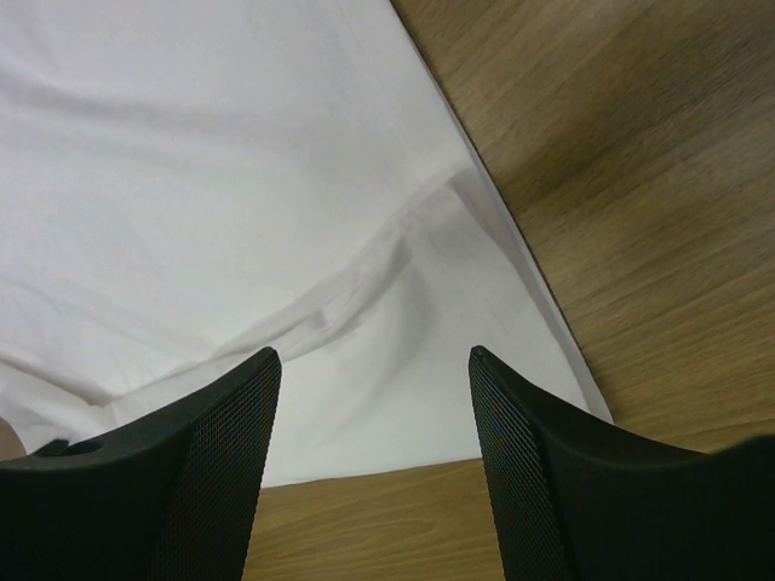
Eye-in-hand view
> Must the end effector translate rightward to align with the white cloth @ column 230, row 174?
no
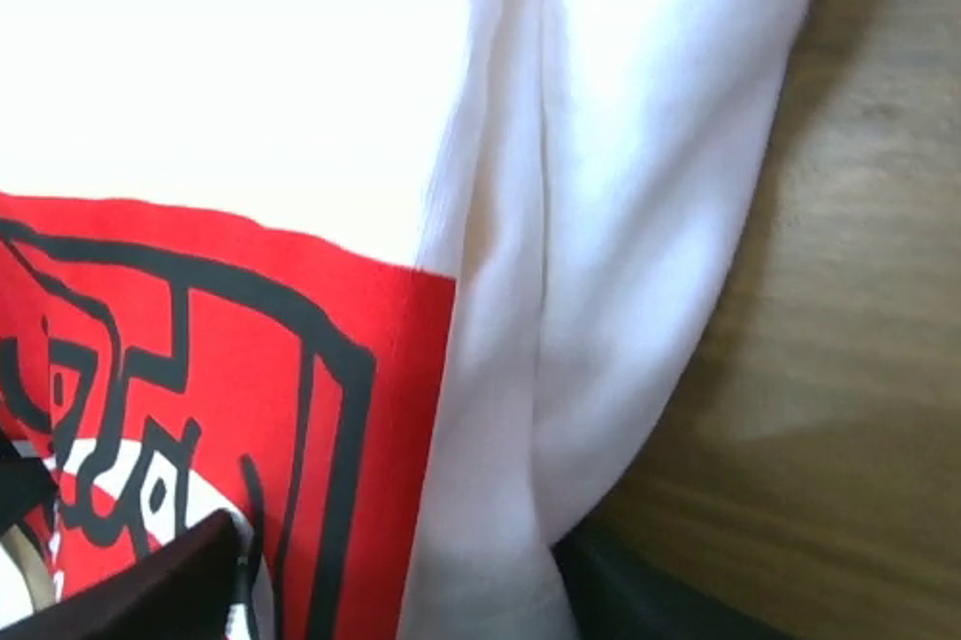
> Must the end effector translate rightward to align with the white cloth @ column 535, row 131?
yes
